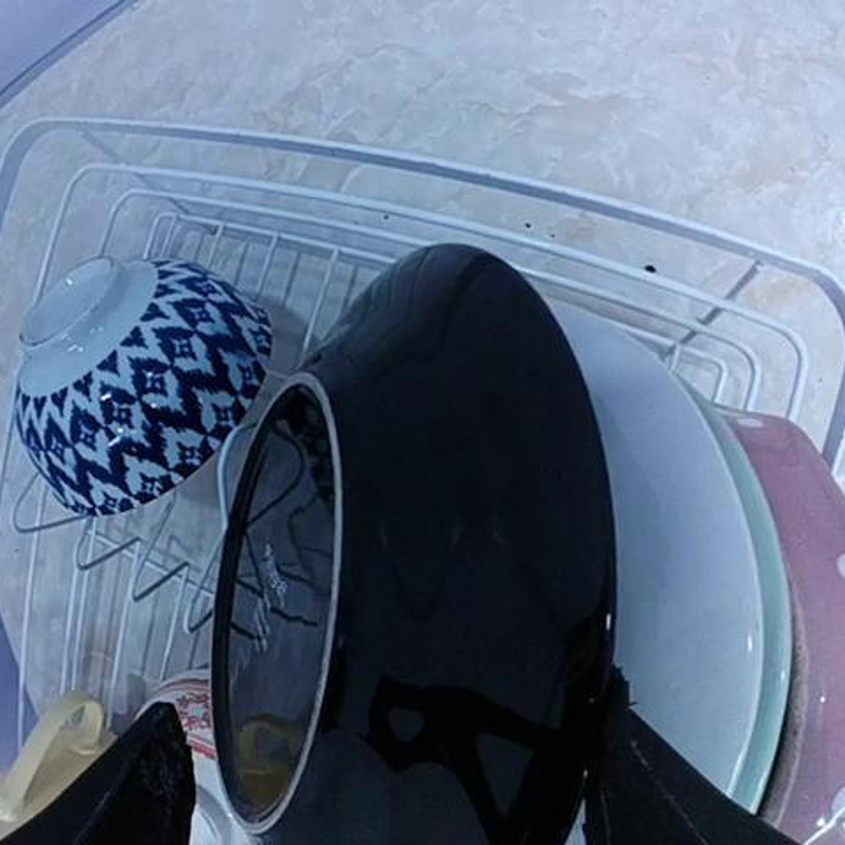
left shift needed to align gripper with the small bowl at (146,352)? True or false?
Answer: True
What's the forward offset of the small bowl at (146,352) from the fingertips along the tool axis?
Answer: 4.9 in
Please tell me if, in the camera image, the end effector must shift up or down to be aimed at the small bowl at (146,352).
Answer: Up
